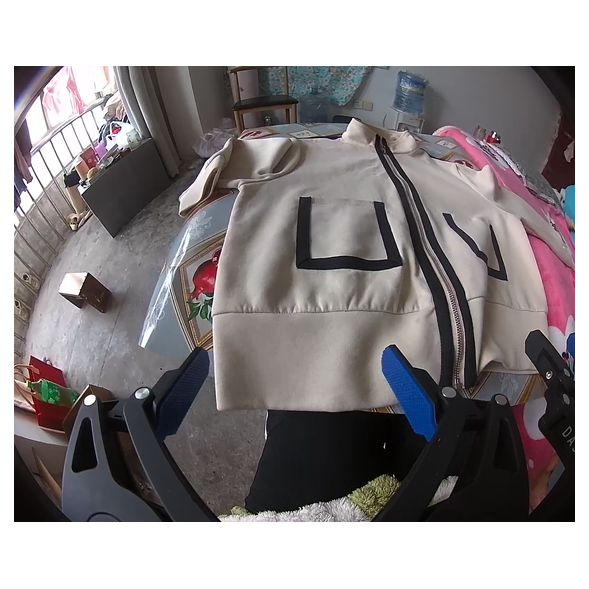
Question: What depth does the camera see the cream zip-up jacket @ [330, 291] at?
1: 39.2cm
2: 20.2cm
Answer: 2

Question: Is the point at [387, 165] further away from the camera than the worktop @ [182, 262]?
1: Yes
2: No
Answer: 1

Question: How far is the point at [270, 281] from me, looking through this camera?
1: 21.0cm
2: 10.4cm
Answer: 1

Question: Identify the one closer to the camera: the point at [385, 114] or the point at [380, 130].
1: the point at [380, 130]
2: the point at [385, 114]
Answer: 1

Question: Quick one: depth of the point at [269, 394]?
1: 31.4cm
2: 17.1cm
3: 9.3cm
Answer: 2

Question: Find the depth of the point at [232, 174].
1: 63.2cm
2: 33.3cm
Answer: 2

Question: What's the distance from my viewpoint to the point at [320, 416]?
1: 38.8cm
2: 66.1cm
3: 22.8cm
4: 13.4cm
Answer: 3

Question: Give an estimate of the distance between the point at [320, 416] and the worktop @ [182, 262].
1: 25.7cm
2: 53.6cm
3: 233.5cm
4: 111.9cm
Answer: 1

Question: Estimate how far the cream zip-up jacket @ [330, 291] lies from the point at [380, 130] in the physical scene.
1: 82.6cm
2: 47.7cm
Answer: 2

